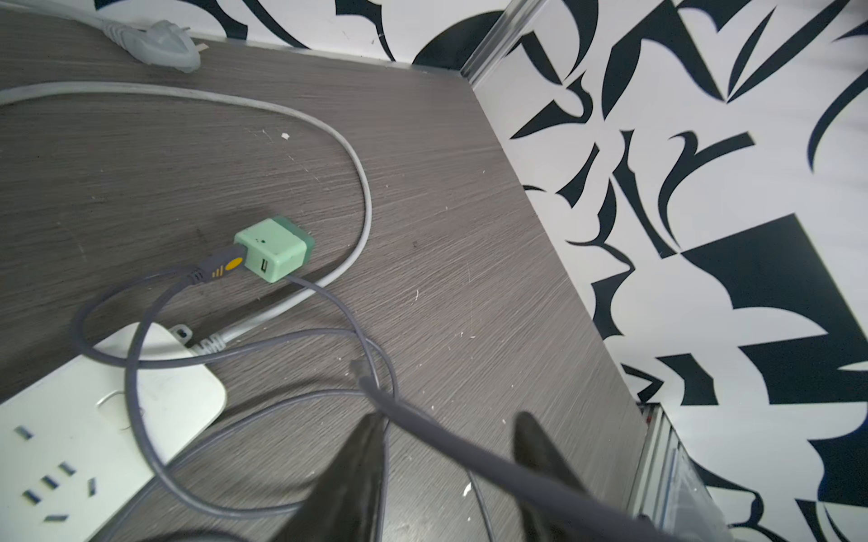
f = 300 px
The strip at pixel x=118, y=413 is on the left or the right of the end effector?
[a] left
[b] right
a
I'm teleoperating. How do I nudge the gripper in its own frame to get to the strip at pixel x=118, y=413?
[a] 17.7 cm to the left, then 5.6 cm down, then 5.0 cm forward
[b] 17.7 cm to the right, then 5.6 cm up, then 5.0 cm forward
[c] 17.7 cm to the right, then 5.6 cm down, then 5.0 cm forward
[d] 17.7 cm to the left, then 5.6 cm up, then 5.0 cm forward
a
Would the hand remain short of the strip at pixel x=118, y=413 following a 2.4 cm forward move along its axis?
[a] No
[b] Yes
b
